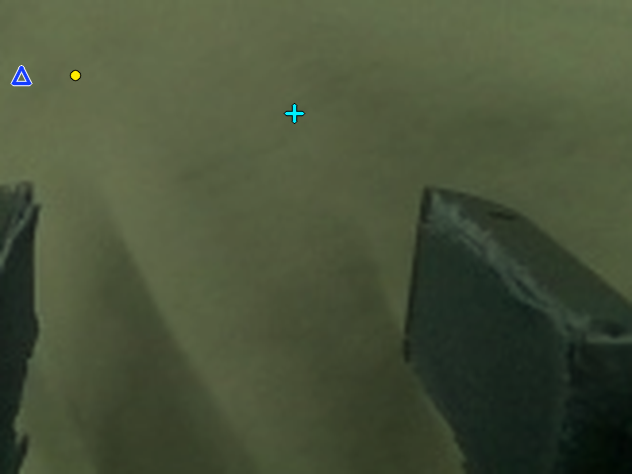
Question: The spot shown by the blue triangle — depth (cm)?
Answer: 16.9 cm.

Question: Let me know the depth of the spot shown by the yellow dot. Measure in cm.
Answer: 16.7 cm.

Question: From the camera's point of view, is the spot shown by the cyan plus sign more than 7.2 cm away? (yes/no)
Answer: Yes.

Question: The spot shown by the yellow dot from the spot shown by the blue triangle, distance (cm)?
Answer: 1.3 cm.

